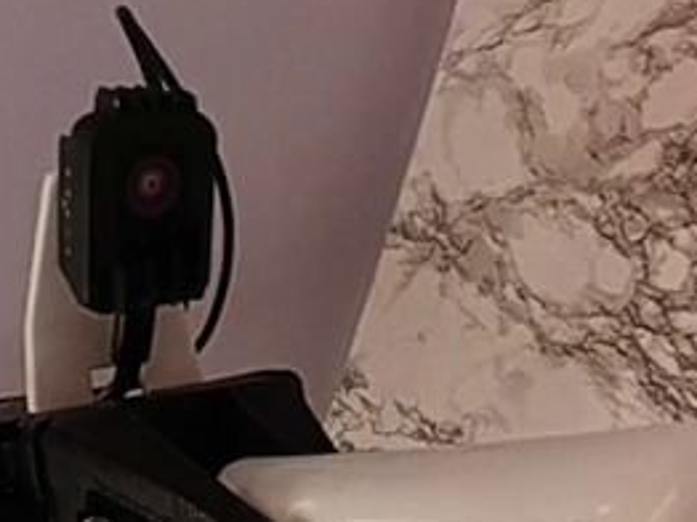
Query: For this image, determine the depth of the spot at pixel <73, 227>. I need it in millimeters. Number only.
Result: 216
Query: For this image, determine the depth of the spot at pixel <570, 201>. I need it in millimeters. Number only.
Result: 544
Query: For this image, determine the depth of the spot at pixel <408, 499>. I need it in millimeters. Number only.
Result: 142
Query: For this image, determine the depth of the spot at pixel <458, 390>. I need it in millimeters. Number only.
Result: 590
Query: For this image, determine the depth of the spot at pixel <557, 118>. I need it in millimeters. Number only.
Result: 575
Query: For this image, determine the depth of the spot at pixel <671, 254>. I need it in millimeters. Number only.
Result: 465
